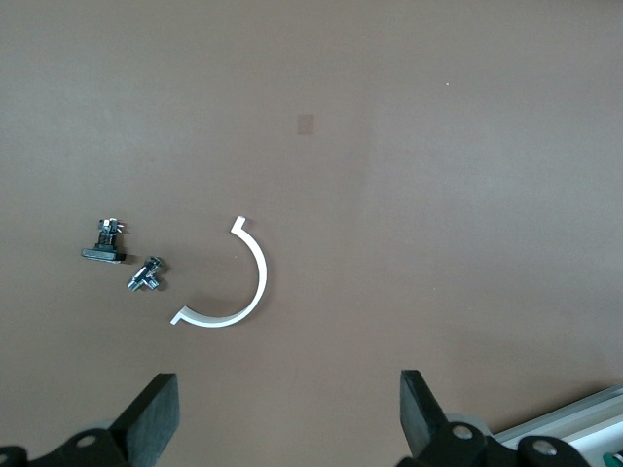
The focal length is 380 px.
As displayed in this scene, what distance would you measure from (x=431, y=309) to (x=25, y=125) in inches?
26.34

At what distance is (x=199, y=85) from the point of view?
546 mm

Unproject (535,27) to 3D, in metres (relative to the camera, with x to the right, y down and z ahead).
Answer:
(0.314, -0.298, 0.530)

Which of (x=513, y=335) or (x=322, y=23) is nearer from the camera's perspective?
(x=322, y=23)

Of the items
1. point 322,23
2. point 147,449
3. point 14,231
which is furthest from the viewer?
point 14,231

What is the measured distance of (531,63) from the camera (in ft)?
1.757

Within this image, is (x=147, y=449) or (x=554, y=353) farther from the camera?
(x=554, y=353)

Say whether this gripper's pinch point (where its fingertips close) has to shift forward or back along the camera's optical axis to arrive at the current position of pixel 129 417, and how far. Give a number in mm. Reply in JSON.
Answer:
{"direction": "back", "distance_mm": 48}

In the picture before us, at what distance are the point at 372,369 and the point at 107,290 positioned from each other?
0.429 meters

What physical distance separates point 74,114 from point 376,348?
1.884 ft

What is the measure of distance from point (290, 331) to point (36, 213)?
42.7 centimetres

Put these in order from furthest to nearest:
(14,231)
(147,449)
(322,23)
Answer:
(14,231) → (322,23) → (147,449)

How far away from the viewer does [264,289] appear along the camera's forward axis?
1.884 feet

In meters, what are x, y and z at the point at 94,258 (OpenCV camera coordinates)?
(-0.327, 0.031, 0.558)

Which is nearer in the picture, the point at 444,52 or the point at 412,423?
the point at 412,423

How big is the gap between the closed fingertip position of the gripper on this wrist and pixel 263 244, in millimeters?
413

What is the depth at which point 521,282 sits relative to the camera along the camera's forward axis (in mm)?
569

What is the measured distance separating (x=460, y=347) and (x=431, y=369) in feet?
0.184

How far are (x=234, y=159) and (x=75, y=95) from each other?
0.251 m

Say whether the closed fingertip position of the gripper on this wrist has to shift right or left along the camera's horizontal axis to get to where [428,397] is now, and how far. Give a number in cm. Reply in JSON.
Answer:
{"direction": "right", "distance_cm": 4.9}

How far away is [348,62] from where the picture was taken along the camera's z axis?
1.769 ft

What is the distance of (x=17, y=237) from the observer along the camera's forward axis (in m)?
0.574

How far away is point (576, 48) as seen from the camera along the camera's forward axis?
1.746 feet

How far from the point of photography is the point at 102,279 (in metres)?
0.579

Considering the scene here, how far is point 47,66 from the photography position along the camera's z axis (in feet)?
1.793

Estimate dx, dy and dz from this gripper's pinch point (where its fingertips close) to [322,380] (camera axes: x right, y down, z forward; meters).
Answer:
(0.023, 0.162, 0.426)

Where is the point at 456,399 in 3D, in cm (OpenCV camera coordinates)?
(22.3, 25.4, 58.9)
